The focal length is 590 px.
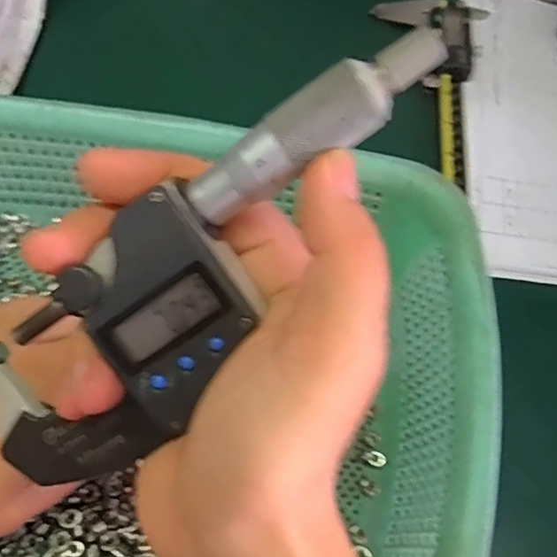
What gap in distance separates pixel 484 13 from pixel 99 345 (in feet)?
1.304

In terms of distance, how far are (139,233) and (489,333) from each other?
15.4 cm

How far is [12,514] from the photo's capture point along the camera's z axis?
0.223 meters

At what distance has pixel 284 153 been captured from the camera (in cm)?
14.9

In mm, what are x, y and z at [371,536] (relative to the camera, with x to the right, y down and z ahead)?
(43, 119, 264)

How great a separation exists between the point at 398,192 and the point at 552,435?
164 mm

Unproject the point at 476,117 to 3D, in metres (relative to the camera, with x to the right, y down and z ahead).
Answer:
(0.132, -0.107, 0.390)

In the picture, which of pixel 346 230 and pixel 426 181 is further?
pixel 426 181

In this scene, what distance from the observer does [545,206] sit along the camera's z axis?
359mm

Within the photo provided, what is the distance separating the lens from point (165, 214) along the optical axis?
15.0 cm

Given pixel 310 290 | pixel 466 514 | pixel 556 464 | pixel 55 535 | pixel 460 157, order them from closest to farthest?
pixel 310 290 → pixel 466 514 → pixel 55 535 → pixel 556 464 → pixel 460 157

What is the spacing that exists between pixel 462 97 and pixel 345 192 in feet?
0.952

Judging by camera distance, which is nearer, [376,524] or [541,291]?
[376,524]

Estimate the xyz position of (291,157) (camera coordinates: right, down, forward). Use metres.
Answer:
(0.003, -0.030, 0.149)

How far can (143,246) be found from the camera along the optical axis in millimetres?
152

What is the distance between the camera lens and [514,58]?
414mm

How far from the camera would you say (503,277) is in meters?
0.343

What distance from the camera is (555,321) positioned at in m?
0.331

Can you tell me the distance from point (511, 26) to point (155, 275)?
1.271 feet

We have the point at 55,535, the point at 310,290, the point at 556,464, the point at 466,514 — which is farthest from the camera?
the point at 556,464

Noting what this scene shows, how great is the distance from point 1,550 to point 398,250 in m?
0.229

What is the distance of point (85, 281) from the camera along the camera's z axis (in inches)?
6.19

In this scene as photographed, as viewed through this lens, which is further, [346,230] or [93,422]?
[93,422]
